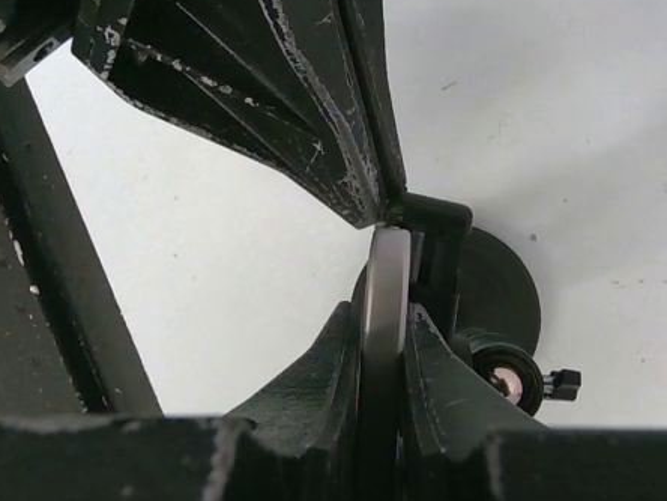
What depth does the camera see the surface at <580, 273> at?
13.6 inches
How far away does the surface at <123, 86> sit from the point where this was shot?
5.8 inches
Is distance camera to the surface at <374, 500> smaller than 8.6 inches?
yes
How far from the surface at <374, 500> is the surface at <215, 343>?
10.6 inches
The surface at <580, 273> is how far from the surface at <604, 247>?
0.8 inches
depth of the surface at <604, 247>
13.5 inches
